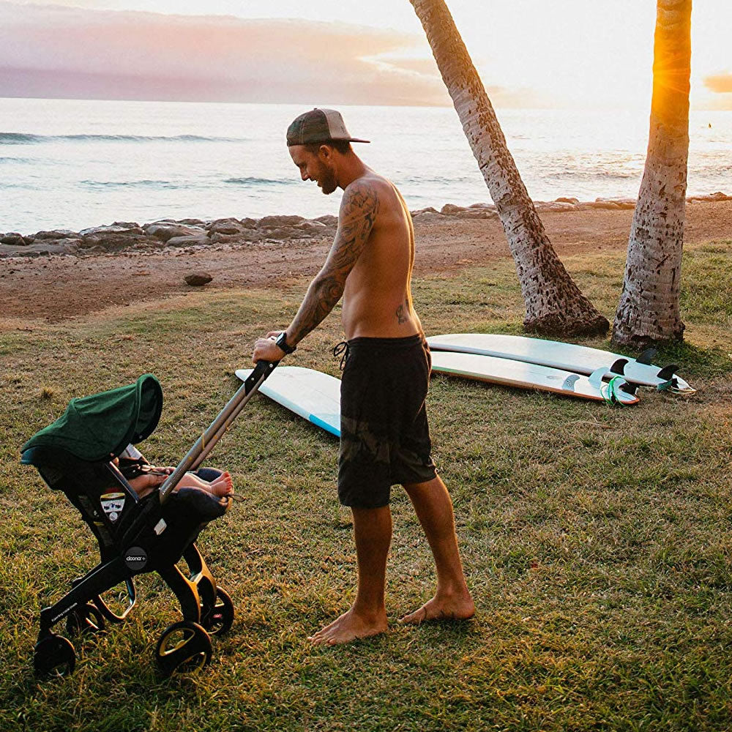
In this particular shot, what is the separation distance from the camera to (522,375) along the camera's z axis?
22.2 feet

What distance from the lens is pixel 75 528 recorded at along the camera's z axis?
14.5 feet

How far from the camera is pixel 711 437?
529 centimetres

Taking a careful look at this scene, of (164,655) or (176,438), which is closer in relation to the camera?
(164,655)

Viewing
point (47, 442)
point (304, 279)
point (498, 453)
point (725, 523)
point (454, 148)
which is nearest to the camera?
point (47, 442)

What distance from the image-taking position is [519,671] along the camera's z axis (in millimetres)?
3068

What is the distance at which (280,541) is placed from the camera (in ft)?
14.1

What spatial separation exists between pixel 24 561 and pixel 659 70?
6933 mm

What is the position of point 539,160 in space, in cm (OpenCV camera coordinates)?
(1274, -1511, 5416)

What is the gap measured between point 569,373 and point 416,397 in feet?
13.1

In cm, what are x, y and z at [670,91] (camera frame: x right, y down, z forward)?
(295, -266, 711)

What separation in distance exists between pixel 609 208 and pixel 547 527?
1958cm

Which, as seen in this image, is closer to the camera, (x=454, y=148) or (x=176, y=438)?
(x=176, y=438)

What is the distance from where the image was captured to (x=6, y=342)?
28.0ft

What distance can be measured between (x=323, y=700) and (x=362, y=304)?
162 cm

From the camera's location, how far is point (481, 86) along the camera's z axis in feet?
26.7

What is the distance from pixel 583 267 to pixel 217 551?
9334 mm

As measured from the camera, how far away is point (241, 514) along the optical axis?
4.60m

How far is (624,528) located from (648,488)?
581mm

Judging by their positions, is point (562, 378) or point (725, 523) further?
point (562, 378)

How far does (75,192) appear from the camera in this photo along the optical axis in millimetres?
34406

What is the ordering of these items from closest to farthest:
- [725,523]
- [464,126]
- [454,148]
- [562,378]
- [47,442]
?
1. [47,442]
2. [725,523]
3. [562,378]
4. [464,126]
5. [454,148]

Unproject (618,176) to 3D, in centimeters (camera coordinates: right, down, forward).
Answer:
(1467, -1098, 4269)
